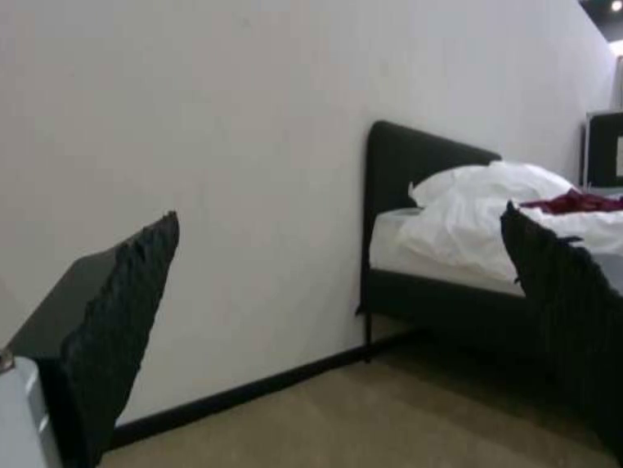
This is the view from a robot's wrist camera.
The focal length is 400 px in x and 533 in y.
What's the depth of the surface at x=214, y=378 in this frame, in metres?
That's 1.34 metres.
How far is the surface at x=311, y=87 from where the picture was taken, in metres?
The depth is 1.57 metres.
How far does the surface at x=557, y=56 lie from the point of view of this shot, in metres?
3.41 metres or so.
Camera-to-surface at x=501, y=336 range, in metres?
The camera is 1.38 metres from the surface at x=501, y=336.
